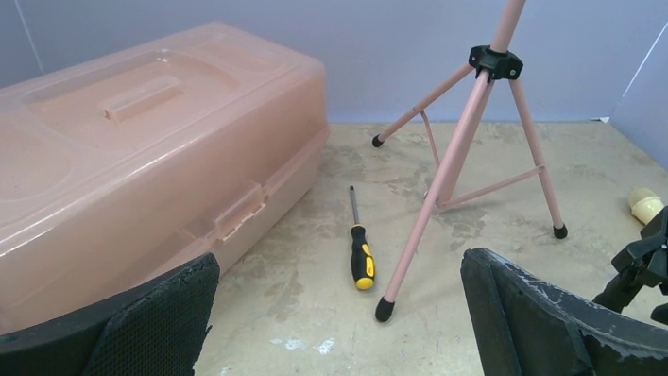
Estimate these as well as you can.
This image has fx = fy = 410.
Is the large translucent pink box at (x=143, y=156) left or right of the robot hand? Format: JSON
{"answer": "left"}

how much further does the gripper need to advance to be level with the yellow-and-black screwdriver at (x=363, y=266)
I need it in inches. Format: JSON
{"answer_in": 7.4}

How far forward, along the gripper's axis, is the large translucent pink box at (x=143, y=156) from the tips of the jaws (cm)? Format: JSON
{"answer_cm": 16.2}

